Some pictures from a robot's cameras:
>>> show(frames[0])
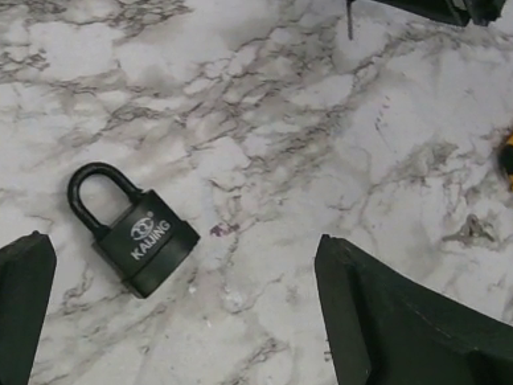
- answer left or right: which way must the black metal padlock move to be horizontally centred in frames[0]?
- right
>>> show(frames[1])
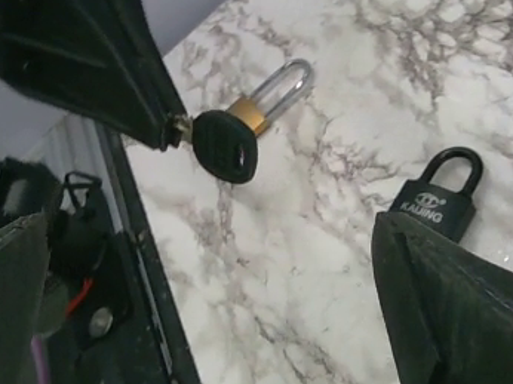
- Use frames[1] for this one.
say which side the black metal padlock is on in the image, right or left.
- right
